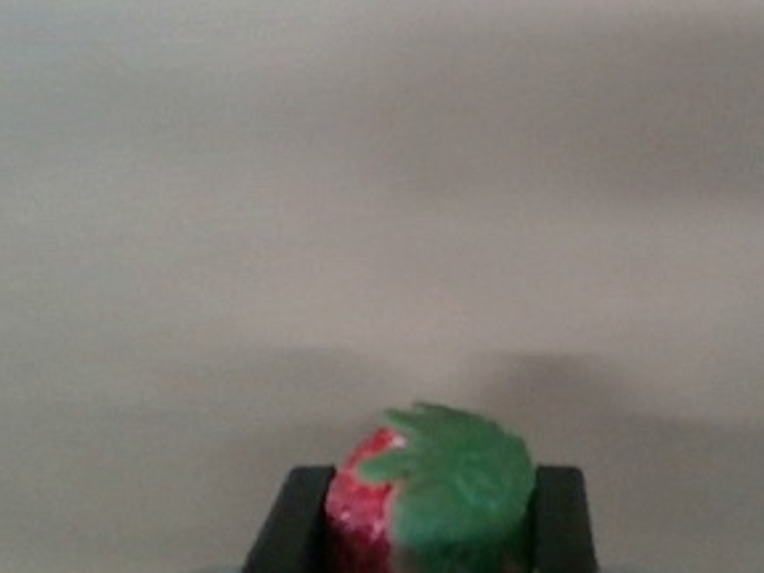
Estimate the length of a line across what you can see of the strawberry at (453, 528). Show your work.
Real span ~ 2.7 cm
Endpoints: (329, 522), (525, 533)
Apparent span = sqrt((525 - 329)**2 + (533 - 522)**2) = 196 px
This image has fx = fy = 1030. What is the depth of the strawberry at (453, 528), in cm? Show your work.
Distance from the camera = focal length * real span / apparent span = 1030 * 2.7 / 196 = 14.2 cm
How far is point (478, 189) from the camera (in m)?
0.175
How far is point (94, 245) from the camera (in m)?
0.180
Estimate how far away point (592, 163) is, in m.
0.173
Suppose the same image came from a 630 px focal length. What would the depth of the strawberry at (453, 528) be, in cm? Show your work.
Distance from the camera = focal length * real span / apparent span = 630 * 2.7 / 196 = 8.7 cm
